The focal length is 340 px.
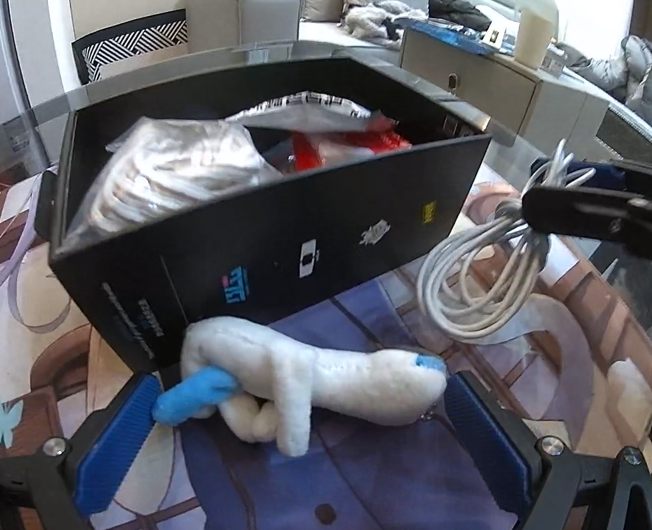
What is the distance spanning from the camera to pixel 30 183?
199 mm

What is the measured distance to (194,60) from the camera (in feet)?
1.441

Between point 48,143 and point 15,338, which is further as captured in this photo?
point 48,143

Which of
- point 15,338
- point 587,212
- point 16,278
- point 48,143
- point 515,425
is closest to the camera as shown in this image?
point 515,425

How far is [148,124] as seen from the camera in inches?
4.97

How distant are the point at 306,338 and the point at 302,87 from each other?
157 millimetres

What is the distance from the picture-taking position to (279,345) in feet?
0.329

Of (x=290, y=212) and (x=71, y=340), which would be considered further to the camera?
(x=71, y=340)

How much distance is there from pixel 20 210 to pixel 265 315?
221mm

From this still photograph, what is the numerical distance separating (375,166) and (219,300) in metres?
0.071

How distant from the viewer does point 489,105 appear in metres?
0.651

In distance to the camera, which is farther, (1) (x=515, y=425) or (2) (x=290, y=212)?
(2) (x=290, y=212)

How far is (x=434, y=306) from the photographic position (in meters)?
0.129

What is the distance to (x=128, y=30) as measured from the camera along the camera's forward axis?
102.0 centimetres

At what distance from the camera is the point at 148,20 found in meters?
1.041

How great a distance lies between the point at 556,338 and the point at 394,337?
10.1cm

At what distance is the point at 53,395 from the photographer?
10.6 cm

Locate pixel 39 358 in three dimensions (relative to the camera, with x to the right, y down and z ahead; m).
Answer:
(-0.137, 0.044, 0.114)

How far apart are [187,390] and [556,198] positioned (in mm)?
148

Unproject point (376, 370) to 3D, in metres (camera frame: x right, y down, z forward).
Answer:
(0.016, 0.033, 0.102)

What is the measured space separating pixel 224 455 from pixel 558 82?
0.875 m

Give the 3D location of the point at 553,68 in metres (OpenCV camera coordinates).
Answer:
(0.575, -0.489, 0.592)

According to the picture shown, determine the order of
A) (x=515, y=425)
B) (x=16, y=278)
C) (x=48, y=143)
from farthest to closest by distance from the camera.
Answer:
(x=48, y=143)
(x=16, y=278)
(x=515, y=425)
